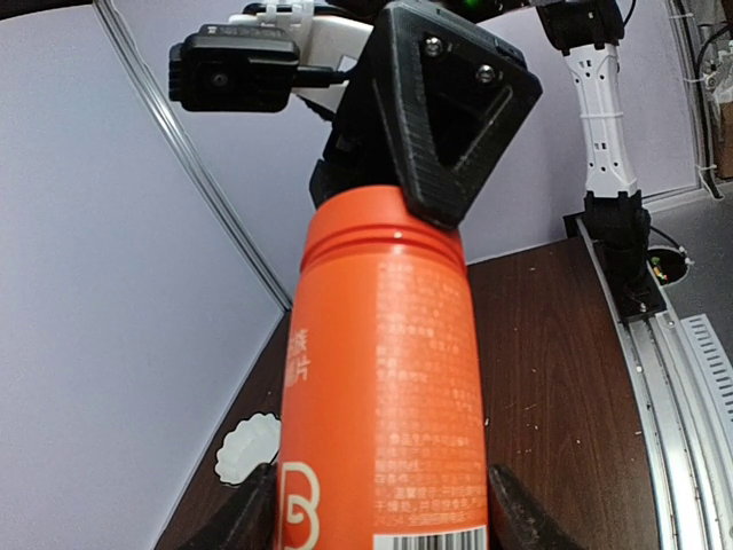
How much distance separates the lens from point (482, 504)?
7.4 centimetres

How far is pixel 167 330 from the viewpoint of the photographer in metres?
0.68

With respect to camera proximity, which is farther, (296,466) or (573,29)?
(573,29)

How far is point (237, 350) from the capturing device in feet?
2.71

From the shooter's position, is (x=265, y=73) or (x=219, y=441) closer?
(x=265, y=73)

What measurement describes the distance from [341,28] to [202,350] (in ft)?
2.40

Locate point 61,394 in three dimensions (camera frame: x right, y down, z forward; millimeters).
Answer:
(-504, 173, 456)

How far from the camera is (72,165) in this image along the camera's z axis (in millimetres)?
550

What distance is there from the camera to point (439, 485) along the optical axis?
0.225 ft

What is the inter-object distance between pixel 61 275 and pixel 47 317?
0.259 ft

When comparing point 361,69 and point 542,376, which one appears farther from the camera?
point 542,376

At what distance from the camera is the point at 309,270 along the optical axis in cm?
10.1

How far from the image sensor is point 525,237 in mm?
738

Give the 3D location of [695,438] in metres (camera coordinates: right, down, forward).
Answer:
(0.326, 0.155, 0.280)

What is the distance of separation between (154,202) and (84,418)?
459mm

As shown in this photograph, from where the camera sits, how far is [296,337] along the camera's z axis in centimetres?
9.5

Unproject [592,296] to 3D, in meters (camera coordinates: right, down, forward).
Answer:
(0.322, 0.015, 0.517)

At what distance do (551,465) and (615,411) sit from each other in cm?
9.6

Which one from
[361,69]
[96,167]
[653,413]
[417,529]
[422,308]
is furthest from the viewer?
[96,167]

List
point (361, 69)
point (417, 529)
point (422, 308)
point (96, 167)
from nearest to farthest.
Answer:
1. point (417, 529)
2. point (422, 308)
3. point (361, 69)
4. point (96, 167)

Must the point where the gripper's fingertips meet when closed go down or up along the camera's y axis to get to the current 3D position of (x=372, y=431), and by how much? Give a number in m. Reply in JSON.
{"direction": "up", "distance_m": 0.025}

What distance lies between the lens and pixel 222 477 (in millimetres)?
503

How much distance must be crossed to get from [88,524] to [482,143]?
71.7cm

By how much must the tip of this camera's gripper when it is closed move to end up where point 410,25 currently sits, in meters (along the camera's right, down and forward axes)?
(0.010, -0.139, 0.015)

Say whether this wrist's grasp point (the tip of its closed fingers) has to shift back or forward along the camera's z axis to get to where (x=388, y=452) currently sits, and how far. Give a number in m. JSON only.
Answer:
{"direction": "back", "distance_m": 0.023}

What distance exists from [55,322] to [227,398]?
38.8cm

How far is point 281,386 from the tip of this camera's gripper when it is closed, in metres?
0.65
